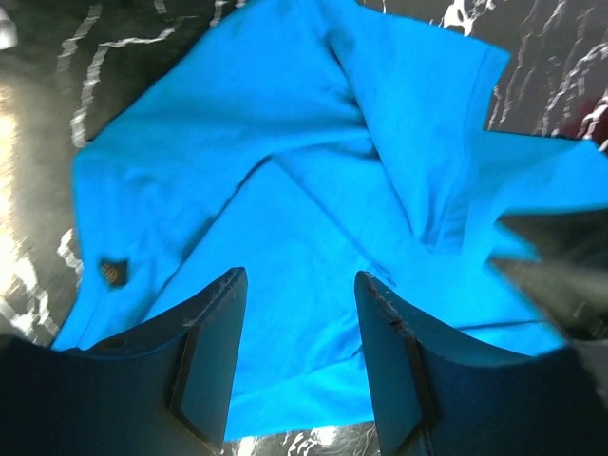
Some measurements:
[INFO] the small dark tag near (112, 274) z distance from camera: 0.21 meters
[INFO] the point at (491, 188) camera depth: 0.33 meters
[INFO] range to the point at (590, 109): 0.36 meters
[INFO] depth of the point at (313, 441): 0.37 meters
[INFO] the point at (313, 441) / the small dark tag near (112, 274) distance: 0.27 meters
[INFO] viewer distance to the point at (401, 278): 0.33 meters
